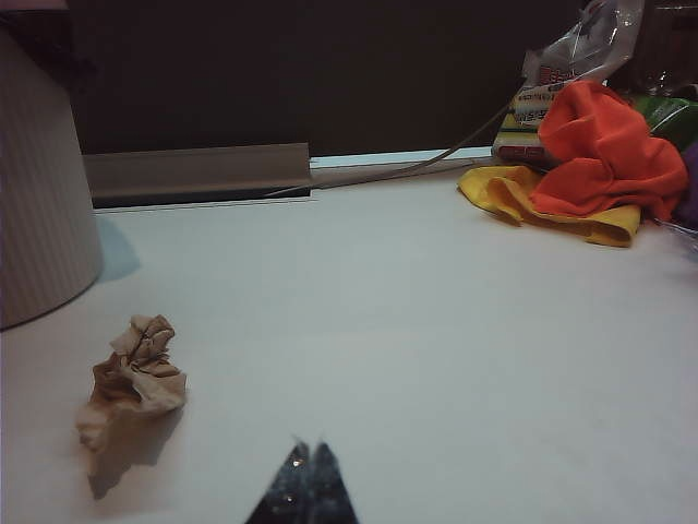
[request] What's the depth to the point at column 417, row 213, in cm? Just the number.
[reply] 63.8
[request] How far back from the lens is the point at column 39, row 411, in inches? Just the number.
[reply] 13.5
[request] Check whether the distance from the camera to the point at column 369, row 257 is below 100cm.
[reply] yes
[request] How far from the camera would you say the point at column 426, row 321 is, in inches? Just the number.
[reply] 16.5
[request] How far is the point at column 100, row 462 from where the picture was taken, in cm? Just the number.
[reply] 30.2
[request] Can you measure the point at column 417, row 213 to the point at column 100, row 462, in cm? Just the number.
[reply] 44.8
